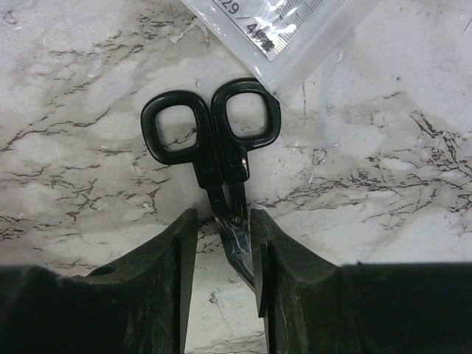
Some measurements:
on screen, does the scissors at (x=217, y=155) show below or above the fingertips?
In the picture, the scissors at (x=217, y=155) is above the fingertips.
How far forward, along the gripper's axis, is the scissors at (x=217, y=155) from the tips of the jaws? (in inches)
About 0.6 in along the axis.
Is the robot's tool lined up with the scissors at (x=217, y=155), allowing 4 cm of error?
Yes.
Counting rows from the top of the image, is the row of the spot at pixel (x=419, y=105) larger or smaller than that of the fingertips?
The row number is smaller for the spot at pixel (x=419, y=105).
